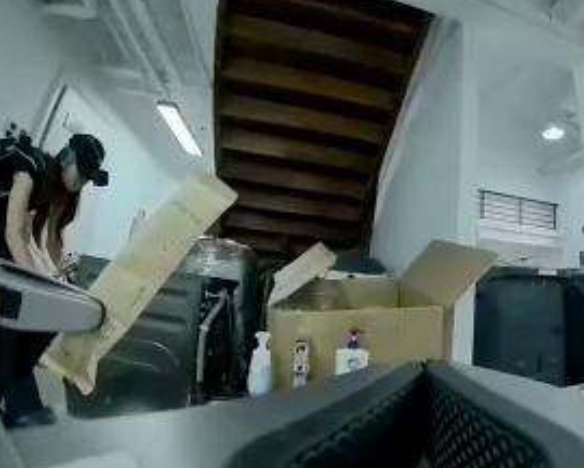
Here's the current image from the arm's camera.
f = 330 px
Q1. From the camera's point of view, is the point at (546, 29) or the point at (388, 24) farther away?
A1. point at (388, 24)

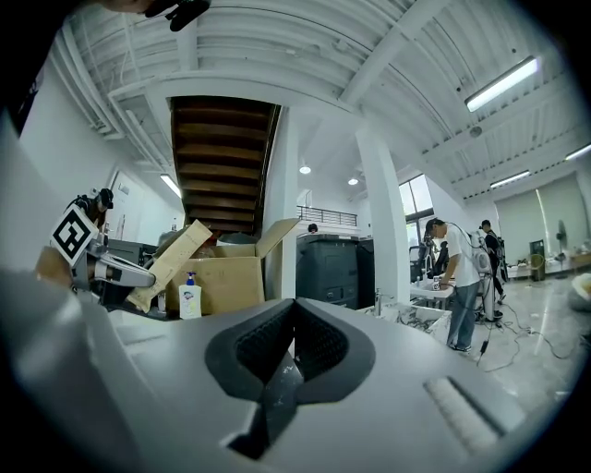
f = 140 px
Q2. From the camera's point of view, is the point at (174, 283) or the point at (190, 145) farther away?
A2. point at (190, 145)

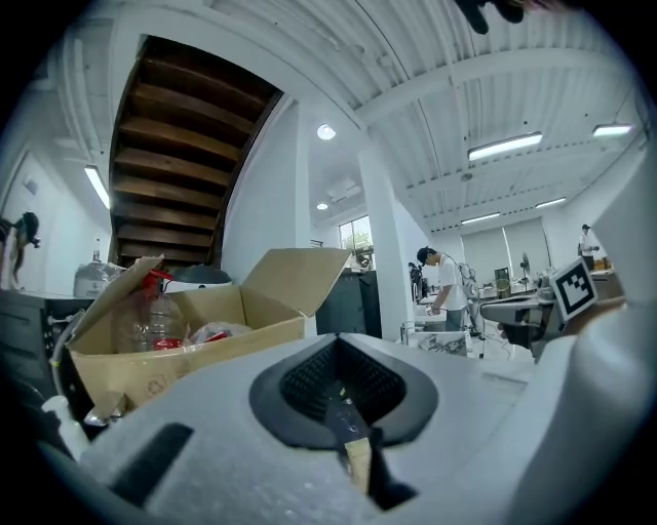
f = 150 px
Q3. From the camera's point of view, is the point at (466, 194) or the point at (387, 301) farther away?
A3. point at (466, 194)

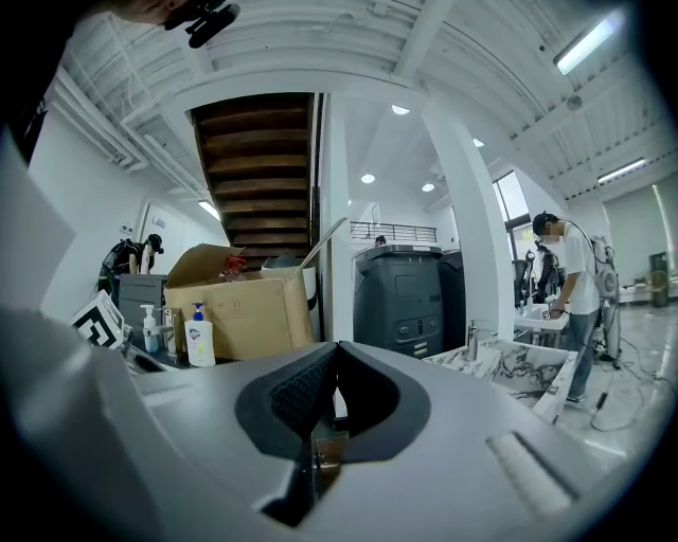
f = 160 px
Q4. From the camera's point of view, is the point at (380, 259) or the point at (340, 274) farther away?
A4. point at (380, 259)

